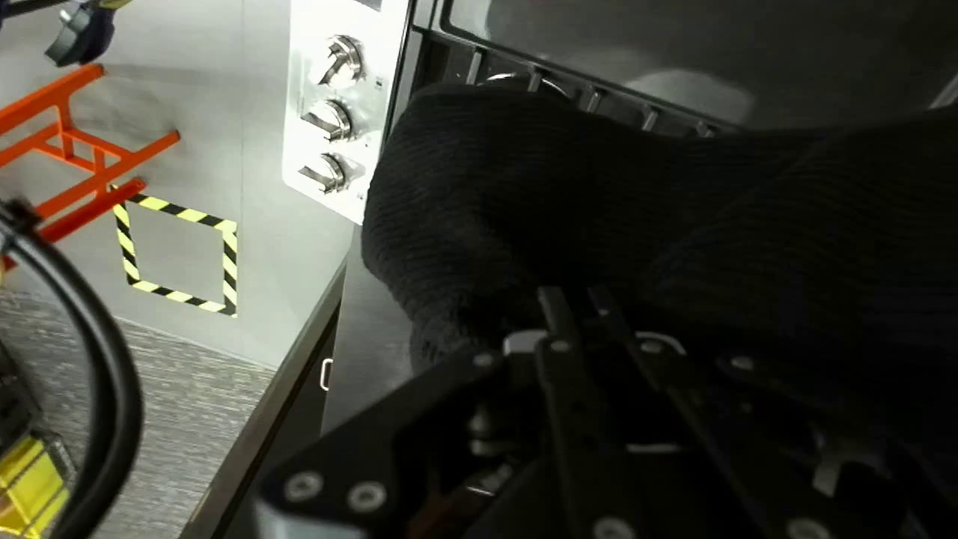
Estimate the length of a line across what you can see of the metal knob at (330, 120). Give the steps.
Actual span ≈ 4.8 cm
Endpoints: (315, 107), (348, 136)
Span in the image = √((348 − 315)² + (136 − 107)²) = 44 px
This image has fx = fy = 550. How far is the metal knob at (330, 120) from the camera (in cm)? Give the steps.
Distance from the camera = focal length × actual span ÷ span in the image = 550 × 4.8 ÷ 44 = 60.0 cm
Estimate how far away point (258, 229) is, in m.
1.971
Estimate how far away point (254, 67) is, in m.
1.615
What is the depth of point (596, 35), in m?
0.490
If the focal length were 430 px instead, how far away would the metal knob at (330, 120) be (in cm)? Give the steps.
Distance from the camera = focal length × actual span ÷ span in the image = 430 × 4.8 ÷ 44 = 46.9 cm
